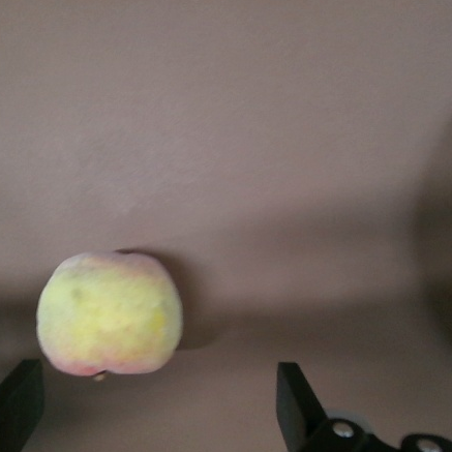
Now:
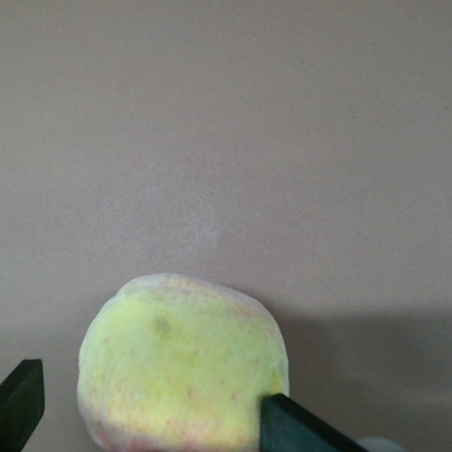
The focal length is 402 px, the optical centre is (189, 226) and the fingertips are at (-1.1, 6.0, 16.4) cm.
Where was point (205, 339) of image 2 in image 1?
[104, 298]
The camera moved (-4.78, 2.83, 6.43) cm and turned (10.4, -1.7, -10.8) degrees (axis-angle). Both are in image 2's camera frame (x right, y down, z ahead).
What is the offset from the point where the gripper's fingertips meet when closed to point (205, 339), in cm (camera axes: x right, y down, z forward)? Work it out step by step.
Match in image 1: (104, 298)
Lens distortion: small
Without the rotation = (104, 298) rotated by (-10.4, 1.7, 10.8) degrees = (93, 358)
Shift in x = 93 - 205 = -112 px
Pixels from centre = 93 - 189 = -96 px
Depth = (focal length × move right - pixels from centre × move ahead) / shift = (402 × (-4.78) - (-96) × 6.43) / (-112) = (-1921.56 - (-617.28)) / (-112) = -1304.28 / (-112) = 11.6 cm
Right of the camera = (x - centre x) × depth / focal length = (205 - 189) × 11.6 / 402 = 0.5 cm
Down from the camera = (y - centre y) × depth / focal length = (339 - 226) × 11.6 / 402 = 3.3 cm
Offset = (right, down, depth) - fingertips = (0.5, 3.3, 11.6) - (-1.1, 6.0, 16.4) = (1.6, -2.7, -4.8) cm
Would the fingertips close on that exact spot? no
